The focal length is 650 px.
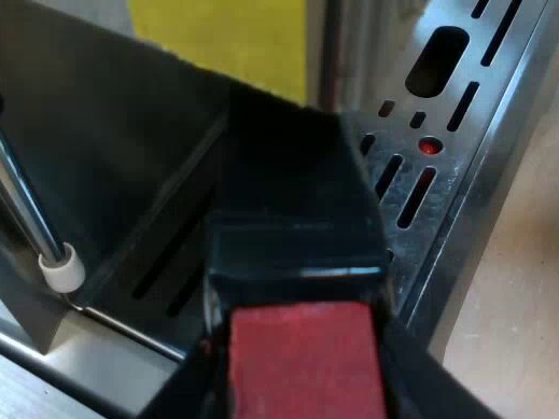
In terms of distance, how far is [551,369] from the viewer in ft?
0.964

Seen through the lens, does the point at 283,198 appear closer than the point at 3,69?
Yes

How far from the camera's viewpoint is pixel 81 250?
0.237m

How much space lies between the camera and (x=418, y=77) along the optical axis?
13.13 inches

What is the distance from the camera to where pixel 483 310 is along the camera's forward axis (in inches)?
12.29

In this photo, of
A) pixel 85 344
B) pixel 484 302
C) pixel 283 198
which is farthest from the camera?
pixel 484 302

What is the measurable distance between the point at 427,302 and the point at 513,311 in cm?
8.0

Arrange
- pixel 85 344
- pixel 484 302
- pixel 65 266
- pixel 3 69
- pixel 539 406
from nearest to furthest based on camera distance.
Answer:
pixel 3 69
pixel 65 266
pixel 85 344
pixel 539 406
pixel 484 302

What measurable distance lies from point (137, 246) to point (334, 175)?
185 mm

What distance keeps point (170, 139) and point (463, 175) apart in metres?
0.129

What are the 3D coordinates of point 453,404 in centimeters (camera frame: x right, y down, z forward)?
(2.2, 2.4, 8.3)

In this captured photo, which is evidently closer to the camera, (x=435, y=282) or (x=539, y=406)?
(x=435, y=282)

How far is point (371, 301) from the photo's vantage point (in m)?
0.087

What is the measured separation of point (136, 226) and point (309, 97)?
0.668 feet

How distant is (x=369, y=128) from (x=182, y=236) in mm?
103

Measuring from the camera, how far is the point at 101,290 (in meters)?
0.253

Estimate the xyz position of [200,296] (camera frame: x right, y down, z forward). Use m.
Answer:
(-0.030, 0.034, 0.252)

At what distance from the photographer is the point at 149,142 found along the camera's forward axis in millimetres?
255

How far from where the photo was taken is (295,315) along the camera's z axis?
84 mm

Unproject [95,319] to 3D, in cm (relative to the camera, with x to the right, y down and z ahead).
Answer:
(-7.0, 4.2, 24.8)

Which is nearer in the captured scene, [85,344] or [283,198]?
[283,198]

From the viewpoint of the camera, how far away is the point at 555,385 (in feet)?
0.950

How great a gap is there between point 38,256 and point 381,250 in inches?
6.40
